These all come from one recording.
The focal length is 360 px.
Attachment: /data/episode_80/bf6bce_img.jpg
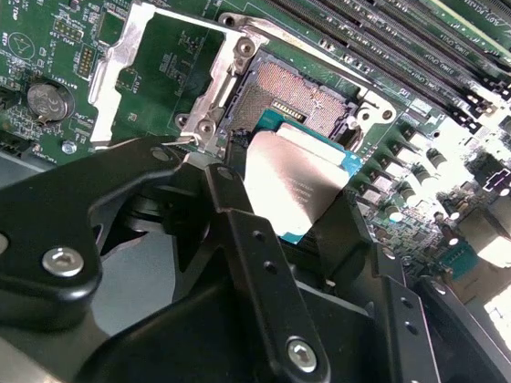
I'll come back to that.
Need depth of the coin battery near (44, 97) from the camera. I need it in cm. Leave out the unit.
18.7
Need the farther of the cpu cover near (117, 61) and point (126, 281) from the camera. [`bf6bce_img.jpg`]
point (126, 281)
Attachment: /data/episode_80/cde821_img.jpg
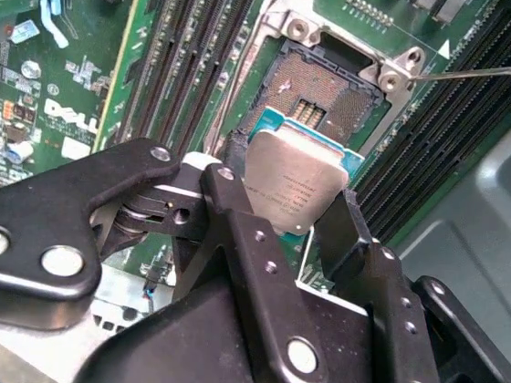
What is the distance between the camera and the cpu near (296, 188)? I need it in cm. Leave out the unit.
14.8
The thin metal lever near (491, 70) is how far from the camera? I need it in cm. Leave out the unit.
11.9
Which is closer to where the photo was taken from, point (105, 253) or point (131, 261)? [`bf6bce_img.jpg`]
point (105, 253)
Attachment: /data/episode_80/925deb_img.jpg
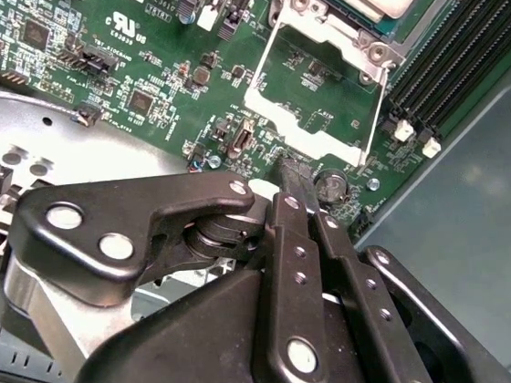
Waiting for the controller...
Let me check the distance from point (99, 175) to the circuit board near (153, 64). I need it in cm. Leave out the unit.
9.4
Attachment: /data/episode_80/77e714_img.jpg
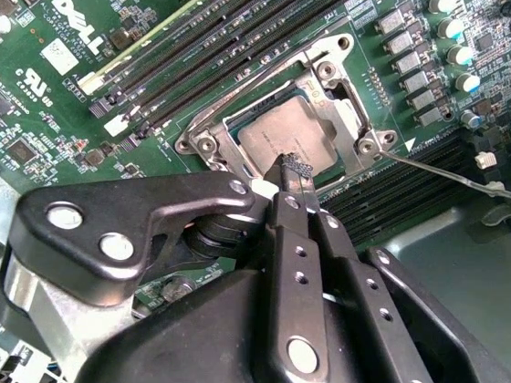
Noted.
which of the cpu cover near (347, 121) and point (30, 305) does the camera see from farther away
cpu cover near (347, 121)
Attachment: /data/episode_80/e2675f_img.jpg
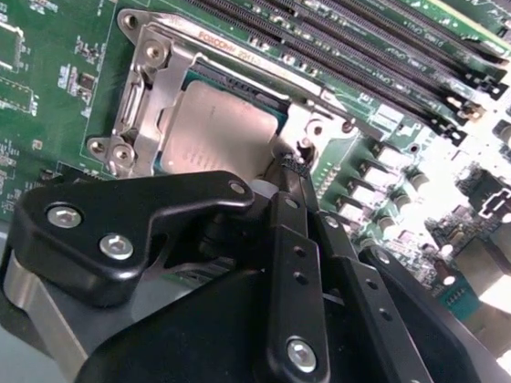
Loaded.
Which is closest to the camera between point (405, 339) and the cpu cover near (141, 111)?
point (405, 339)
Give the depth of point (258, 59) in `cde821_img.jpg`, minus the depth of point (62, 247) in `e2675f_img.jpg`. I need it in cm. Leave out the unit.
9.2
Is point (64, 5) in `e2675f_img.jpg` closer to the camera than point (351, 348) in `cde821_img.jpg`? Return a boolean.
false
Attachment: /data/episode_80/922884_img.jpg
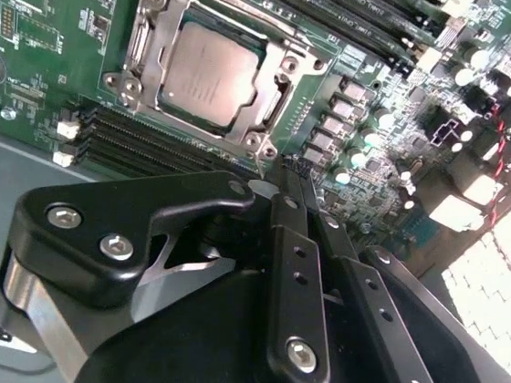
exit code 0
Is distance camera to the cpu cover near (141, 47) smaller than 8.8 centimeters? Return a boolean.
false
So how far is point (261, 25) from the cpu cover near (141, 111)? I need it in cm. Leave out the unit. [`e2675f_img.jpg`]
5.8
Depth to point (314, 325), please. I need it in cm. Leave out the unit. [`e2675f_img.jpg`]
7.0
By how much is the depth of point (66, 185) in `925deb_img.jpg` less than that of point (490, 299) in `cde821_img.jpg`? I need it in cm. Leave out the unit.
7.0
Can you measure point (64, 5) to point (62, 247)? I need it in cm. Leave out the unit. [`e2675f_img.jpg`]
11.0
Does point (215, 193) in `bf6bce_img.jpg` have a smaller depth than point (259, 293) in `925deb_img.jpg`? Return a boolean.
false
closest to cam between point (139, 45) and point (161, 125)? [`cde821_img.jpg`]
point (139, 45)
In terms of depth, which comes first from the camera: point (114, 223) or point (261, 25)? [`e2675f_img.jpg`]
point (114, 223)
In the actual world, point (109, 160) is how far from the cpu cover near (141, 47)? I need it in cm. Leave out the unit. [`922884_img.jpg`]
7.5
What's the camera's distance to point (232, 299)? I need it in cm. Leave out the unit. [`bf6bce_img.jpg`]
7.5
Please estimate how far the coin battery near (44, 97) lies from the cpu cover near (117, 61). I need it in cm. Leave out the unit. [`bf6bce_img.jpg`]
8.3
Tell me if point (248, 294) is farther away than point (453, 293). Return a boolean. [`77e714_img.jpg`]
false
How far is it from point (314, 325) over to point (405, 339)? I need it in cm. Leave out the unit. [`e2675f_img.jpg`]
2.3
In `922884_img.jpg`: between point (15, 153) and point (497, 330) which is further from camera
point (15, 153)
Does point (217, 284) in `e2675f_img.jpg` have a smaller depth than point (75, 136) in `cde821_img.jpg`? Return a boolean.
true
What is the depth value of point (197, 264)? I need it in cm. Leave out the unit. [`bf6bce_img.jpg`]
9.7
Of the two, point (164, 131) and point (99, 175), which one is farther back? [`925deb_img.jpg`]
point (99, 175)
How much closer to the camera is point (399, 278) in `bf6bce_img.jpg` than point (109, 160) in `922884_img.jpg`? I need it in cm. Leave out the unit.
11.4
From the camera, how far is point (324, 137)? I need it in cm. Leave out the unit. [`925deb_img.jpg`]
15.7
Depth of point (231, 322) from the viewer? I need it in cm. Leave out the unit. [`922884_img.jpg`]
7.2
